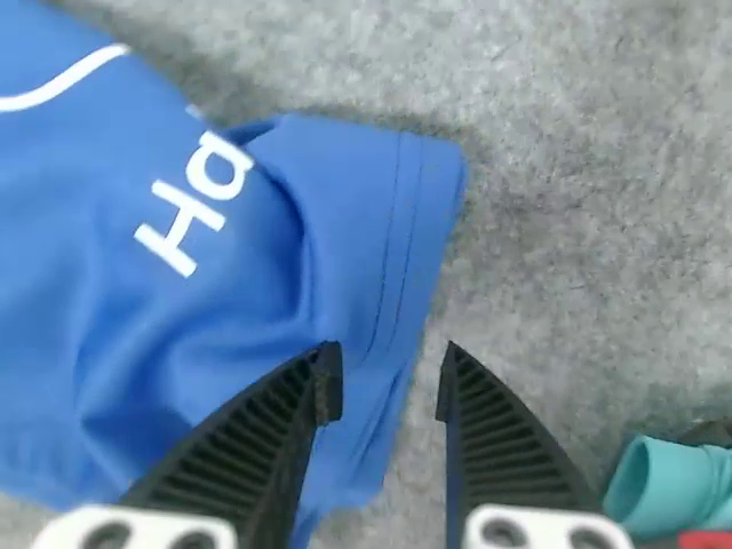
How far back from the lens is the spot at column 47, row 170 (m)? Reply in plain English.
Roughly 0.125 m from the viewpoint.
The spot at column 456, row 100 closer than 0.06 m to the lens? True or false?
False
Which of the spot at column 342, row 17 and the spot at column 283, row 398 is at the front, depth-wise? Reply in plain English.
The spot at column 283, row 398 is in front.
